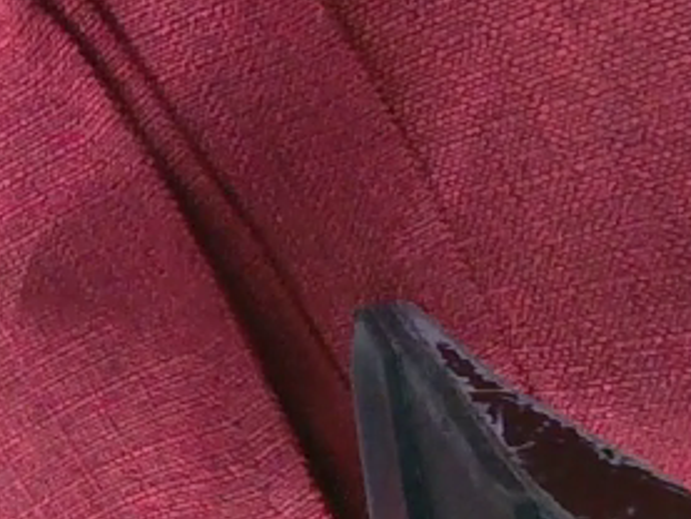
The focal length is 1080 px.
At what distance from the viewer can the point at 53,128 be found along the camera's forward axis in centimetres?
14.6

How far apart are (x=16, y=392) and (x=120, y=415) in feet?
0.054

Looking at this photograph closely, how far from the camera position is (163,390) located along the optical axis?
0.161 m

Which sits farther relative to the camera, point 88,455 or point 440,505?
point 88,455

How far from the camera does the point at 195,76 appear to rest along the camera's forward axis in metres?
0.142

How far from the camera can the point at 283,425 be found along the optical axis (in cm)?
16.0

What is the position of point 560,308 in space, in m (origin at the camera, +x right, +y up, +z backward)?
(0.029, -0.006, -0.153)

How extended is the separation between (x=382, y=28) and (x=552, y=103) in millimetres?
24

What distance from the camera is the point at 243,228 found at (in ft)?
0.492

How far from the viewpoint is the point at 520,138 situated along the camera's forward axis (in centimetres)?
14.3

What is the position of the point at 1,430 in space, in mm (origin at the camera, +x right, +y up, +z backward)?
(-53, -26, -164)

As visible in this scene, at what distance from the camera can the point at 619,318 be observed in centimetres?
15.2

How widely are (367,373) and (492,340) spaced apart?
0.75 inches

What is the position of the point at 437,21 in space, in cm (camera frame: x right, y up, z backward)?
(1.2, 3.1, -13.7)

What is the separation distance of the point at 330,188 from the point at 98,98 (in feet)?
0.111

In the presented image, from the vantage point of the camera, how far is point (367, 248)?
5.92 inches

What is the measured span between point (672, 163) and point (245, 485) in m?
0.077

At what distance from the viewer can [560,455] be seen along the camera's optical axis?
0.097 metres

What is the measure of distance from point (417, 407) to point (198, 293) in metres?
0.044
